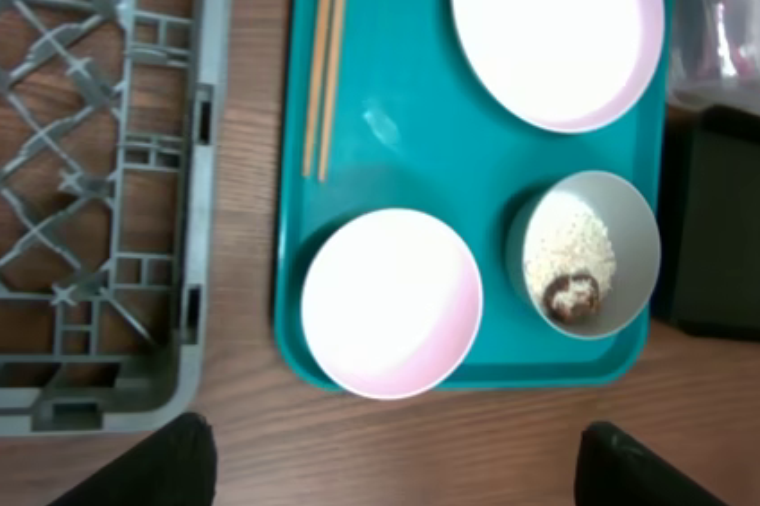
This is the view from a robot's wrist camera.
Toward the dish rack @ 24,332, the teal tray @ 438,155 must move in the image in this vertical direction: down.
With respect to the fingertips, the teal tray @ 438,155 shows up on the right side of the frame.
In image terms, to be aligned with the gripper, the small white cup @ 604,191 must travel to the left.
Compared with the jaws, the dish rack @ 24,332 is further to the left in the image.
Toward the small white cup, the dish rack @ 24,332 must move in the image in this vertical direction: up.
